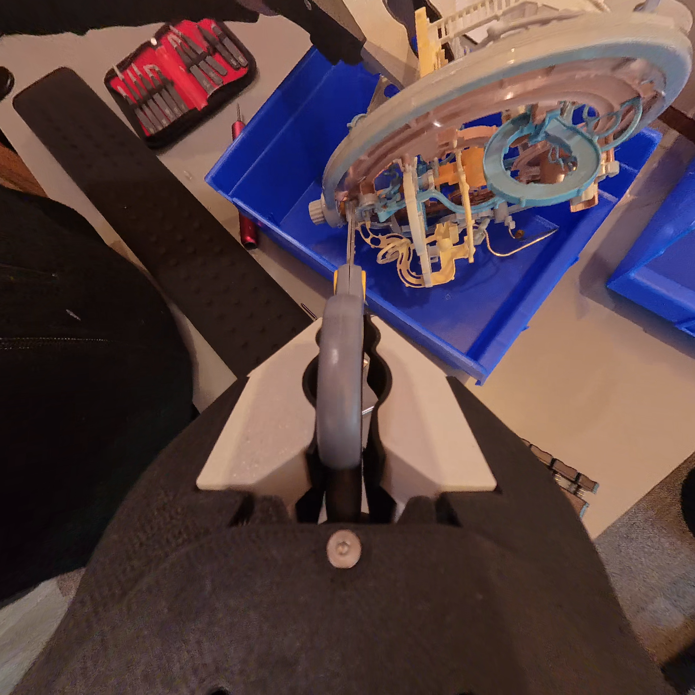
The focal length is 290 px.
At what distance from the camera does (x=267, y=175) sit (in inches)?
11.69

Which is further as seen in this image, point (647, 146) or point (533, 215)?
point (533, 215)

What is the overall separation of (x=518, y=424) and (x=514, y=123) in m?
0.24

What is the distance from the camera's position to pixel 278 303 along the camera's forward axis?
1.046 ft

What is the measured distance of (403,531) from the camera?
5.2 centimetres

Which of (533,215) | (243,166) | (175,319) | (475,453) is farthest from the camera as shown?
(175,319)

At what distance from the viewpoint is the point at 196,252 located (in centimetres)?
33.7

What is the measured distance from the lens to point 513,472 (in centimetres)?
6.6

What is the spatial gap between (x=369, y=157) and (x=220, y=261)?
22.4 centimetres

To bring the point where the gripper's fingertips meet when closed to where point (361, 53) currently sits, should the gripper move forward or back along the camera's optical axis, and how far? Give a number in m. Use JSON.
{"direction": "forward", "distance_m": 0.037}

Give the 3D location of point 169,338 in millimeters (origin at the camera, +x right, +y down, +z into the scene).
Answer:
(-180, -9, 294)

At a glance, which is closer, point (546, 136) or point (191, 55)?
point (546, 136)

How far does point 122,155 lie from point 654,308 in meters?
0.61

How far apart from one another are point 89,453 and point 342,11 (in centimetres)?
32.6

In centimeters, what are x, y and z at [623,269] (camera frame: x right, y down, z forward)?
(25.0, -7.0, 26.3)

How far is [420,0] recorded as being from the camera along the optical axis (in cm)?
17.7

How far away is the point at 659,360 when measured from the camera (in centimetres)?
27.3

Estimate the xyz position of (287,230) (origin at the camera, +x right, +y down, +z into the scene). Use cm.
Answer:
(-7.1, -13.9, 34.6)

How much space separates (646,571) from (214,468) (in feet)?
5.42

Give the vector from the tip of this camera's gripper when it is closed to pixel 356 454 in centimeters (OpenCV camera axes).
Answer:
(0.2, 4.3, -7.6)

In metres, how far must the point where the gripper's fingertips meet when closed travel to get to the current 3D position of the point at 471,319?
0.20

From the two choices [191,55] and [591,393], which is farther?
[191,55]

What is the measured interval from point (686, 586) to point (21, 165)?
234.0 cm

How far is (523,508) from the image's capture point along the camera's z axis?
5.9cm

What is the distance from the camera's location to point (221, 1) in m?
0.21

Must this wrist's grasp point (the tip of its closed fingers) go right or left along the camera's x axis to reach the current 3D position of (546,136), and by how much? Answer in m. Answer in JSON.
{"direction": "right", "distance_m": 0.113}

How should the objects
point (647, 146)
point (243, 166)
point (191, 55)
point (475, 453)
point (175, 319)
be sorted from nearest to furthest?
point (475, 453) < point (647, 146) < point (243, 166) < point (175, 319) < point (191, 55)
